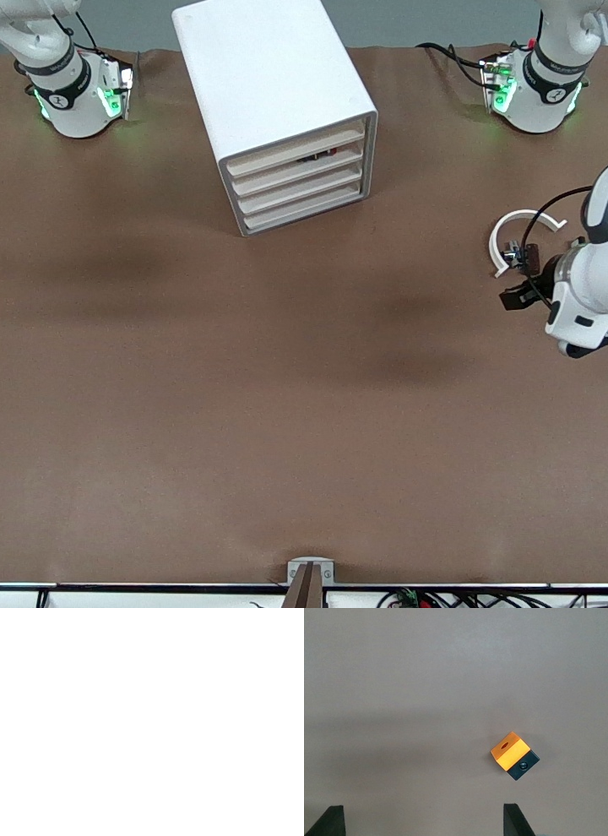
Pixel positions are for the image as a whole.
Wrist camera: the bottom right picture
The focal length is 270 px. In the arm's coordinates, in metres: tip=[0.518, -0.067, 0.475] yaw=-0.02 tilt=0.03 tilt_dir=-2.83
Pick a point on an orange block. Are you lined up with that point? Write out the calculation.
Orange block: at (513, 755)
Where the gripper would land: (441, 709)
Gap right in the image ≈ 0.151 m
Gap up in the image ≈ -0.088 m
Image right, in the arm's axes = (cos(yaw), sin(yaw)) = (cos(-0.02), sin(-0.02)) = (1.000, -0.020)
Image up, in the arm's axes = (-sin(yaw), cos(yaw)) = (0.020, 1.000)
Move = gap right * image right + gap up * image up = 0.151 * (1.000, -0.020) + (-0.088) * (0.020, 1.000) = (0.149, -0.091) m
New position = tip + move = (0.518, -0.067) + (0.149, -0.091) = (0.667, -0.158) m
Distance to move = sqrt(0.149^2 + (-0.091)^2) = 0.175 m
Lined up (within 0.02 m)? 0.175 >= 0.02, so no
